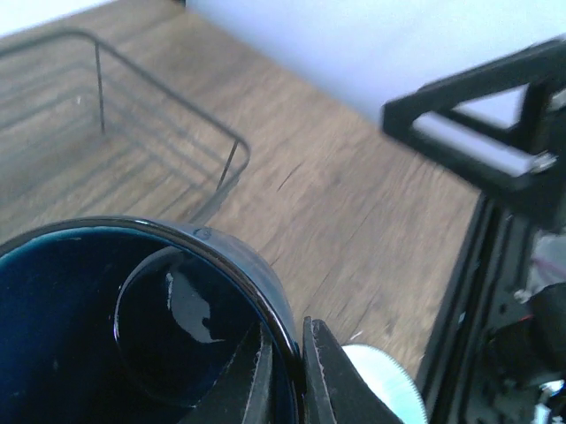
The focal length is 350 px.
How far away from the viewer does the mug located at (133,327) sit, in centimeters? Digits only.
14.5

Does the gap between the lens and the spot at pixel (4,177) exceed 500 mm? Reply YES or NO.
NO.

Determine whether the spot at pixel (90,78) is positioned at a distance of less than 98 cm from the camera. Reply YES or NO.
YES.

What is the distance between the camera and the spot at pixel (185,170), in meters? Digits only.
0.438

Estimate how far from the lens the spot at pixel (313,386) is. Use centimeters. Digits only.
6.2

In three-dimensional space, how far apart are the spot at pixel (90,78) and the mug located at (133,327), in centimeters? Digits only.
46.9

